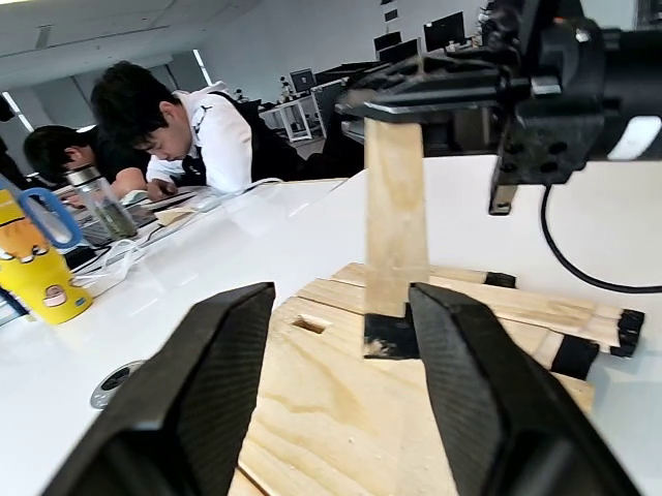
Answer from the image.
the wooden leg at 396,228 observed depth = 0.149 m.
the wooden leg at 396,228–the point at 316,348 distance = 0.128 m.
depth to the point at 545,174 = 0.155 m.
